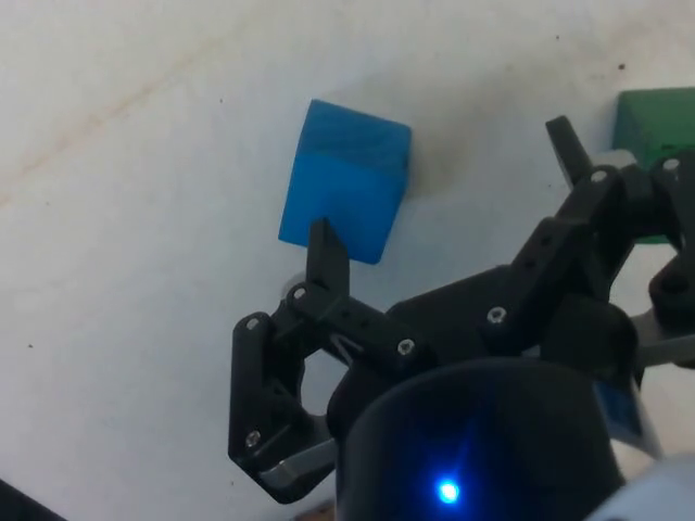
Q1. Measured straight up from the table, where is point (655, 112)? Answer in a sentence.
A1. Its height is 0.025 metres.

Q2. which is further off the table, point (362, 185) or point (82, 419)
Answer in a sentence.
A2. It's point (362, 185).

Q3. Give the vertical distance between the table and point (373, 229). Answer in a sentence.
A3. Its height is 0.053 metres.

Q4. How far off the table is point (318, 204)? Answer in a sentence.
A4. It's 0.053 metres up.

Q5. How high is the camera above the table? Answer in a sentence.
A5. It's 0.290 metres up.

